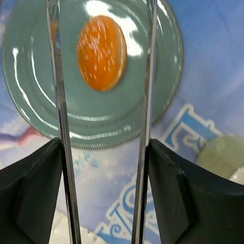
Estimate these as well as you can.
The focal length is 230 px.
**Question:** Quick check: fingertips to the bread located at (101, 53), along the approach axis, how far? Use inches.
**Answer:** 4.9

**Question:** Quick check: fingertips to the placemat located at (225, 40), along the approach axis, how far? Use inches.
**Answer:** 6.3

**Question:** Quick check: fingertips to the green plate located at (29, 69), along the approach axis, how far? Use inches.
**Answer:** 6.0

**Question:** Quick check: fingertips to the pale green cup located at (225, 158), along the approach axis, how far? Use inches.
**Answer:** 1.3

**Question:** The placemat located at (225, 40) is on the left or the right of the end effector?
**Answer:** right

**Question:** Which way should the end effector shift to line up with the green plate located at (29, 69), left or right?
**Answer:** left

